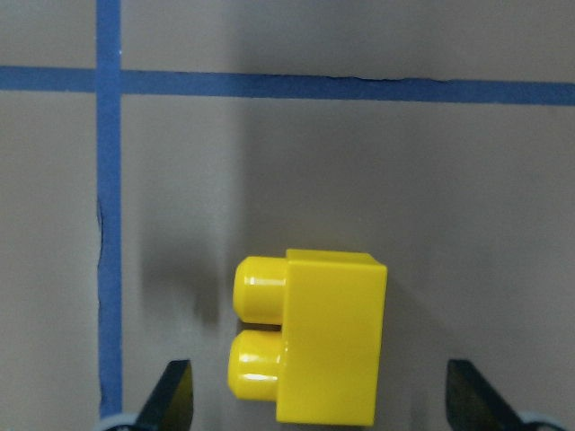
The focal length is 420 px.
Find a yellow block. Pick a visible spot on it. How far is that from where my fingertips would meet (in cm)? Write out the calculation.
Where the fingertips would meet: pixel (322, 366), depth ~ 16.0 cm
Yellow block: pixel (315, 346), depth ~ 15.9 cm
Ahead = object depth - fingertip depth = 15.9 - 16.0 = -0.1 cm
Right of the fingertips ~ -0.3 cm
Down from the fingertips ~ -0.8 cm
Distance = sqrt(ahead**2 + right**2 + down**2) = sqrt((-0.1)**2 + (-0.3)**2 + (-0.8)**2) = 0.9 cm
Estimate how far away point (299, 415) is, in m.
0.161
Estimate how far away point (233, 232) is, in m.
0.184
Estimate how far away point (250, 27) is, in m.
0.177
